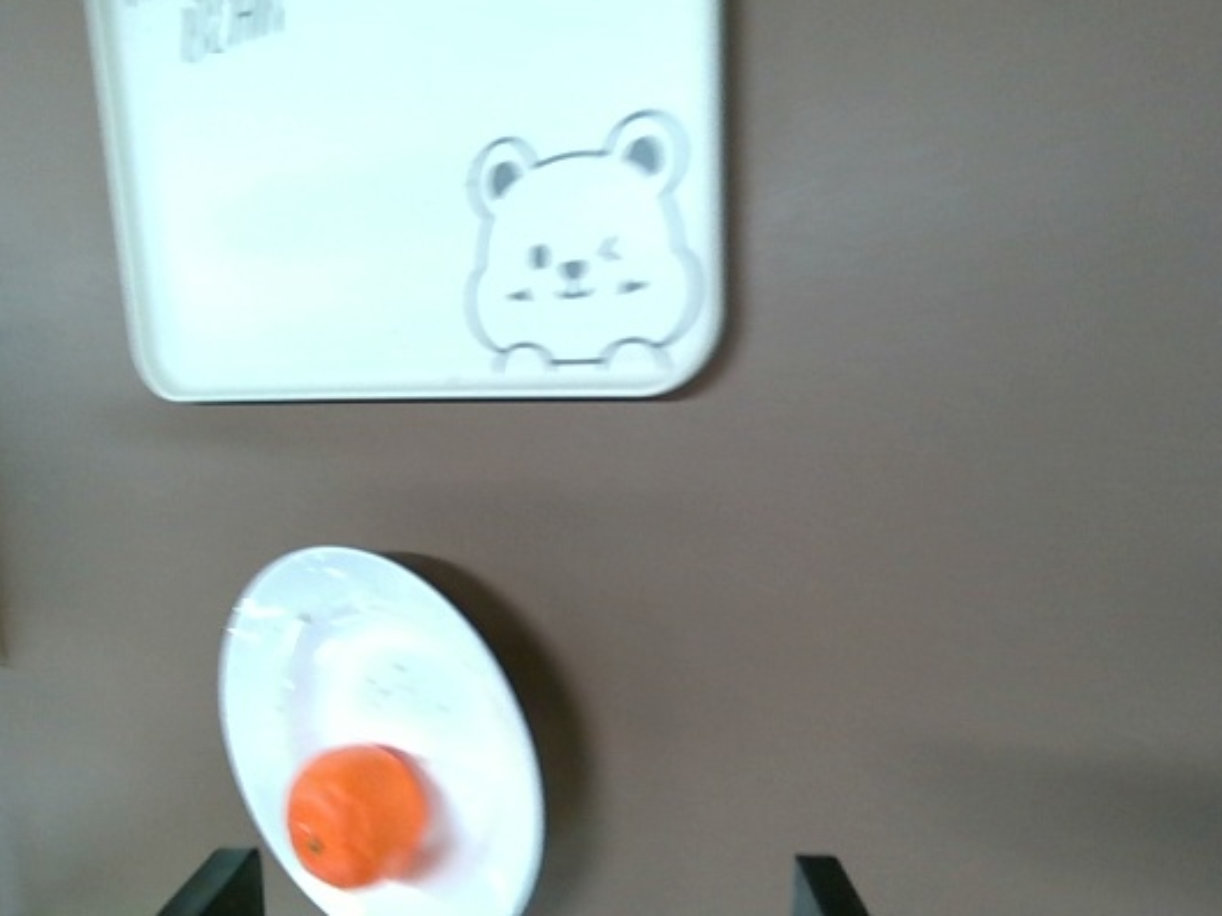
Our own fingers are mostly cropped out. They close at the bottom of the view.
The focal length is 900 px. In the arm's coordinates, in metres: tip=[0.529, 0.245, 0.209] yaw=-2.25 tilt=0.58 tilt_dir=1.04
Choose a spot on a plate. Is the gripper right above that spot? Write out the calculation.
Plate: pixel (388, 710)
Going straight down, the gripper lands at: (872, 605)
Offset right in the image ~ -0.257 m
Offset up in the image ~ -0.092 m
Image right, in the arm's axes = (cos(yaw), sin(yaw)) = (cos(-2.25), sin(-2.25)) = (-0.628, -0.778)
Image up, in the arm's axes = (-sin(yaw), cos(yaw)) = (0.778, -0.628)
Move = offset right * image right + offset up * image up = -0.257 * (-0.628, -0.778) + (-0.092) * (0.778, -0.628) = (0.090, 0.258) m
Target = tip + move = (0.529, 0.245) + (0.090, 0.258) = (0.619, 0.503) m
Length of the move = sqrt(0.090**2 + 0.258**2) = 0.273 m
Lined up (within 0.02 m)? 0.273 >= 0.02, so no
